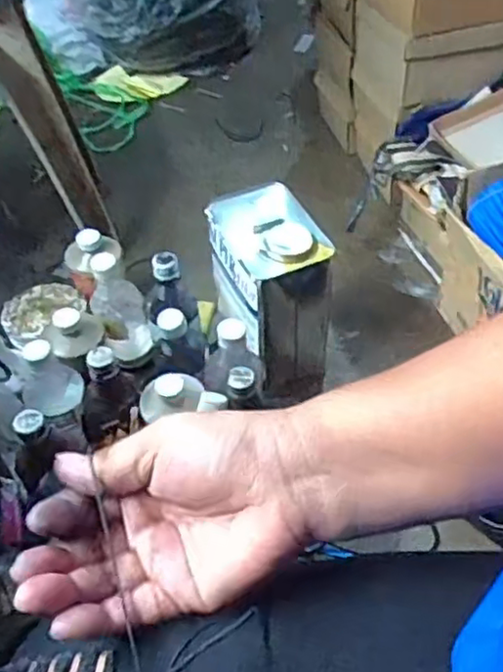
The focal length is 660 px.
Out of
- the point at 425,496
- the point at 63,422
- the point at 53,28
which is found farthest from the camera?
the point at 53,28

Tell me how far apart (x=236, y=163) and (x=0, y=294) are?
48.3cm

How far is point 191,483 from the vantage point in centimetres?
28.7

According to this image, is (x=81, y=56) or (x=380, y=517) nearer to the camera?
(x=380, y=517)

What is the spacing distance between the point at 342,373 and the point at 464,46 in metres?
0.516

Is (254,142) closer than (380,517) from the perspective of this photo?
No

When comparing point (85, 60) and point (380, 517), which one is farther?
point (85, 60)

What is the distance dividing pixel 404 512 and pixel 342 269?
0.781m

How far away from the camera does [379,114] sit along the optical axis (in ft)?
3.442

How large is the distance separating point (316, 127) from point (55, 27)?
0.588 m

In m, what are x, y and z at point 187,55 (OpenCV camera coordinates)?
(-0.137, -0.604, 1.444)

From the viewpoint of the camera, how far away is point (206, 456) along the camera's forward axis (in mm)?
287

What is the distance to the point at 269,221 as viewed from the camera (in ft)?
2.599

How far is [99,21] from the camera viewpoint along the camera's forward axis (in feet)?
4.549

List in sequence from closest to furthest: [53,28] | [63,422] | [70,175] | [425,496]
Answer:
[425,496], [63,422], [70,175], [53,28]

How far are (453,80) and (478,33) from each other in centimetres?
7.1

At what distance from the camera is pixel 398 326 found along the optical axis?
98.2 centimetres

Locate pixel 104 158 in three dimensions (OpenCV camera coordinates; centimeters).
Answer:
(-26.5, -32.3, 123.6)

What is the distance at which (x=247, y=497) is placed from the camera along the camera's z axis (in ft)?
0.932

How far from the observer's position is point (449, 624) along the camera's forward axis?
0.279 m

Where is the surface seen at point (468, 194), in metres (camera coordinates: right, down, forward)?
(0.284, -0.185, 0.845)

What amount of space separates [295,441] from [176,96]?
4.060 feet

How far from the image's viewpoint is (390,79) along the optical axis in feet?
3.266
